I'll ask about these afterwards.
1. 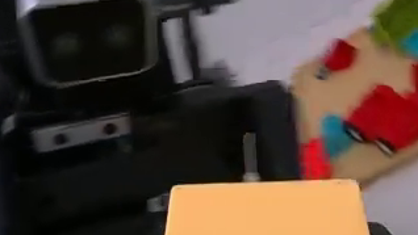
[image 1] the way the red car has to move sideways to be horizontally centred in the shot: left.
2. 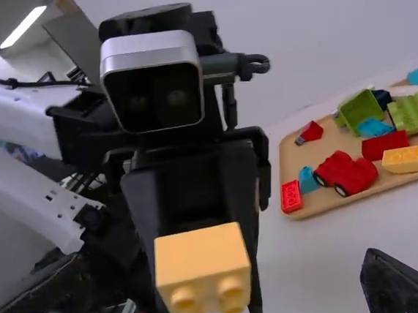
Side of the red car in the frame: right.
